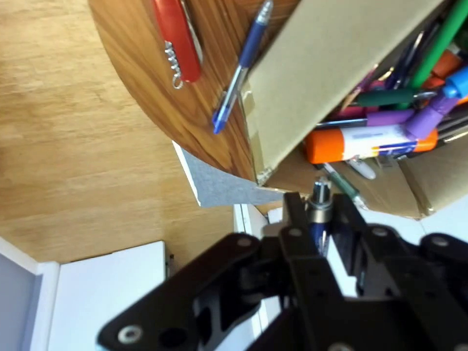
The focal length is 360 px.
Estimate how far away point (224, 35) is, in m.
0.279
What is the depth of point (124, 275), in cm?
257.5
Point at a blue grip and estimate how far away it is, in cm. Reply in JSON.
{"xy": [253, 39], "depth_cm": 27.6}
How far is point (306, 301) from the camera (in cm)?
8.5
